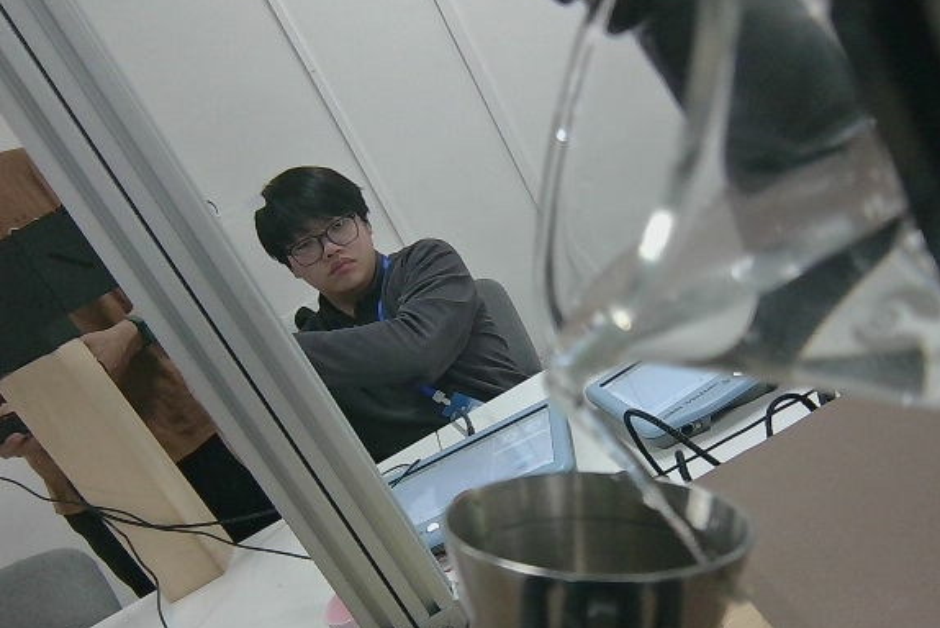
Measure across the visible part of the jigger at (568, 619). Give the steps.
True size ≈ 4.9 cm
Opposite edges: (472, 619), (719, 619)
Size in the image = 719 − 472 = 247 px
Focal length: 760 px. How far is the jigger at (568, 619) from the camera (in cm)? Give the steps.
Depth = focal length × true size / size in the image = 760 × 4.9 / 247 = 15.1 cm
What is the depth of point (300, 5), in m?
2.113
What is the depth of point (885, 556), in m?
0.409
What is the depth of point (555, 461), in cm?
85.2
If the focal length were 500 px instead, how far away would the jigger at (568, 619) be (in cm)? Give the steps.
Depth = focal length × true size / size in the image = 500 × 4.9 / 247 = 9.9 cm
